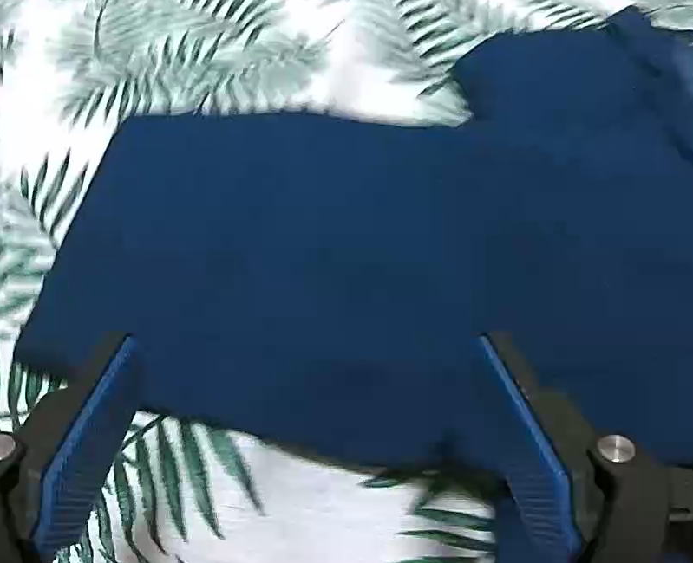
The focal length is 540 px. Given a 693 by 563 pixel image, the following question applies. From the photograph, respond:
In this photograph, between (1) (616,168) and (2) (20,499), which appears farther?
(1) (616,168)

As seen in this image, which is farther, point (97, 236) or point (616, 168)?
point (616, 168)

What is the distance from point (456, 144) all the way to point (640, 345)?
110 millimetres

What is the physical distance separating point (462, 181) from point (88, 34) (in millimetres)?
241

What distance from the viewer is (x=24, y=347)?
0.165 meters

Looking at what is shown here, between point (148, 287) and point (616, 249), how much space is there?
0.576 ft

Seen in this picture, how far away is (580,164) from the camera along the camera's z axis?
0.218 meters

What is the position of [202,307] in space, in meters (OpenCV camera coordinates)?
(-0.048, 0.010, 0.176)

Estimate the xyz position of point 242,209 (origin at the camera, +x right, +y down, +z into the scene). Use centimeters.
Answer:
(-3.9, -2.7, 19.7)

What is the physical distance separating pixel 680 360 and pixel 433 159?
0.126 metres

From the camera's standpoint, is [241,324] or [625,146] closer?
[241,324]

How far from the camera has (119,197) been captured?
199 millimetres

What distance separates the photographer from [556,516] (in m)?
0.070

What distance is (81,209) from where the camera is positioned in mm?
196

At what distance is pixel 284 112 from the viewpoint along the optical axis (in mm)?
225

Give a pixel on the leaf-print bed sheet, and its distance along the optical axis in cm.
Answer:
(232, 32), 27.6 cm

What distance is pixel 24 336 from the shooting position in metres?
0.167

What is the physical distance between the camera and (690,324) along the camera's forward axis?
0.176 meters
